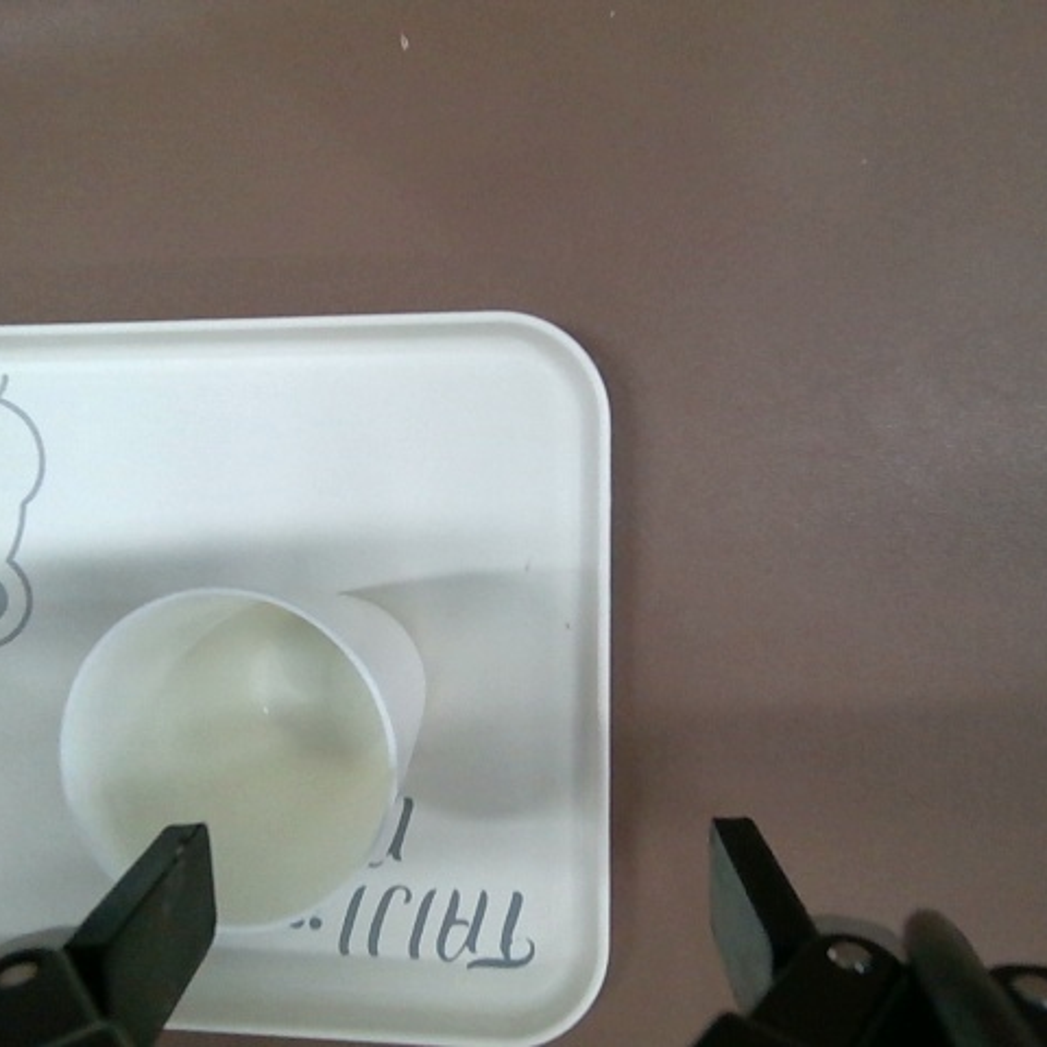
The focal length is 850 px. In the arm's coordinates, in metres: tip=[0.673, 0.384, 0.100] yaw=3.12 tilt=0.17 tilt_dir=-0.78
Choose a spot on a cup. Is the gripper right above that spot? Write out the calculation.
Cup: at (251, 714)
Where the gripper would land: (516, 720)
Offset right in the image ≈ -0.084 m
Offset up in the image ≈ 0.001 m
Image right, in the arm's axes = (cos(yaw), sin(yaw)) = (cos(3.12), sin(3.12)) = (-1.000, 0.022)
Image up, in the arm's axes = (-sin(yaw), cos(yaw)) = (-0.022, -1.000)
Move = offset right · image right + offset up · image up = -0.084 · (-1.000, 0.022) + 0.001 · (-0.022, -1.000) = (0.084, -0.003) m
Goal = tip + move = (0.673, 0.384) + (0.084, -0.003) = (0.757, 0.381) m
Distance to move = √(0.084² + (-0.003)²) = 0.084 m
Lined up (within 0.02 m)? 0.084 ≥ 0.02, so no
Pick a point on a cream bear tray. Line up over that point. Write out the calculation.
Cream bear tray: at (22, 480)
Where the gripper would land: (516, 720)
Offset right in the image ≈ -0.163 m
Offset up in the image ≈ 0.077 m
Image right, in the arm's axes = (cos(yaw), sin(yaw)) = (cos(3.12), sin(3.12)) = (-1.000, 0.022)
Image up, in the arm's axes = (-sin(yaw), cos(yaw)) = (-0.022, -1.000)
Move = offset right · image right + offset up · image up = -0.163 · (-1.000, 0.022) + 0.077 · (-0.022, -1.000) = (0.161, -0.081) m
Goal = tip + move = (0.673, 0.384) + (0.161, -0.081) = (0.834, 0.303) m
Distance to move = √(0.161² + (-0.081)²) = 0.180 m
Lined up before moving (within 0.02 m)? 0.180 ≥ 0.02, so no
